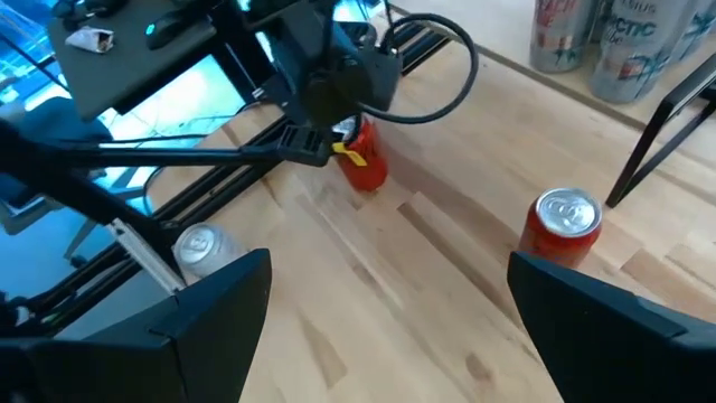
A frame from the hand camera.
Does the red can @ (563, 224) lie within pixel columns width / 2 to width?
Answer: yes
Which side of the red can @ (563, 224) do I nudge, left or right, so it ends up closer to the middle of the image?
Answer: right
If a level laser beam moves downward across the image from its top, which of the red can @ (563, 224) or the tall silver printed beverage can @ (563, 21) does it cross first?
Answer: the tall silver printed beverage can
